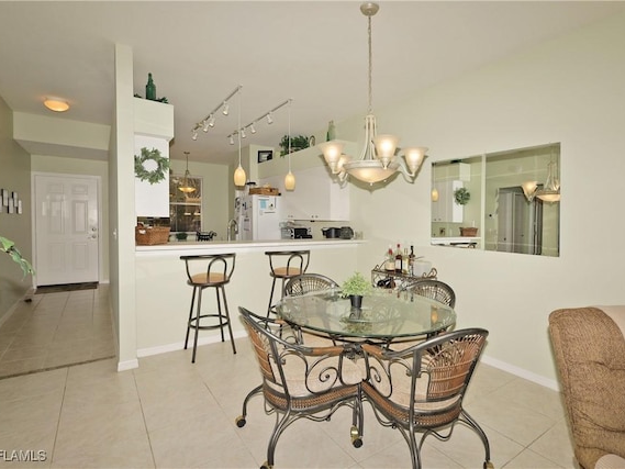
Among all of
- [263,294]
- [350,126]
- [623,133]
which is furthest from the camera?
[350,126]

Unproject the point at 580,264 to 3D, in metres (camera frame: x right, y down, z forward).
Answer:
(2.08, 0.23, 2.63)

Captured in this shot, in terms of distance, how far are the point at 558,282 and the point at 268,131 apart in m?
4.51

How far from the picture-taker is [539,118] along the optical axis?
2.85m

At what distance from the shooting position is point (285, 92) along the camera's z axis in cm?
407

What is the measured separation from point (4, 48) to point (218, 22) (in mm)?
2067

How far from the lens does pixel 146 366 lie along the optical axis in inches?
126

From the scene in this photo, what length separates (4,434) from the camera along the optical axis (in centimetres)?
220

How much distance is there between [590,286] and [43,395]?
4.21 meters

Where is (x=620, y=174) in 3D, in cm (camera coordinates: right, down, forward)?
(219, -43, 241)

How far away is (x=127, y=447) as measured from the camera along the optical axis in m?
2.08

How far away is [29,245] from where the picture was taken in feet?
19.1

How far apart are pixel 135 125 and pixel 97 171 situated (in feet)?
14.4

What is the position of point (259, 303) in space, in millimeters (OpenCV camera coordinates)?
(-629, 830, 4175)

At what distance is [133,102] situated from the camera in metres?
3.14

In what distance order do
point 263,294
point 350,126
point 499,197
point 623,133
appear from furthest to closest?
point 350,126 → point 263,294 → point 499,197 → point 623,133

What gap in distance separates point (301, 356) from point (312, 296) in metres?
0.90

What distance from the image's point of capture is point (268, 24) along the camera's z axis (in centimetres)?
268

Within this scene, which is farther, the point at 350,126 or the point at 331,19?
the point at 350,126

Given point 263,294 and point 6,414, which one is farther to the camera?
point 263,294

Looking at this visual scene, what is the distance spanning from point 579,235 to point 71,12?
13.6 ft

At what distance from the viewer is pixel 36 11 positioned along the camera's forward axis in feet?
8.48
